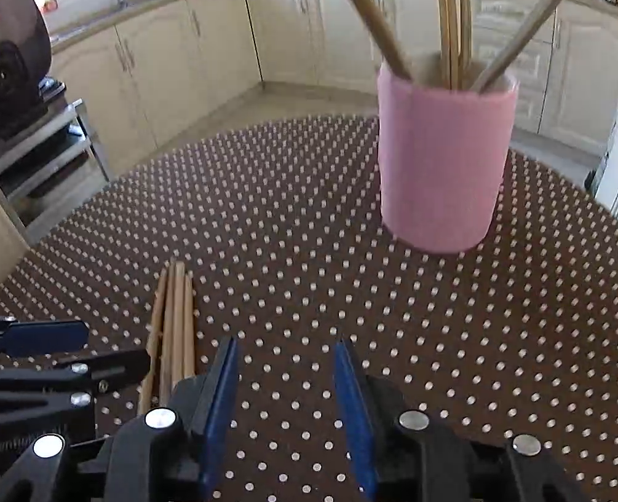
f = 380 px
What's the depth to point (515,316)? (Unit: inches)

~7.9 inches

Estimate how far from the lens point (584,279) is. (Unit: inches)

~8.2 inches

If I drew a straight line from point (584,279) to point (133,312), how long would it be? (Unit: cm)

~30.6 centimetres

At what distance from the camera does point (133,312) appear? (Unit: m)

~0.232 metres

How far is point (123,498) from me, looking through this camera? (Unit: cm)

~4.9 centimetres

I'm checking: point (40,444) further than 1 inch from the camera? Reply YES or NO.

YES

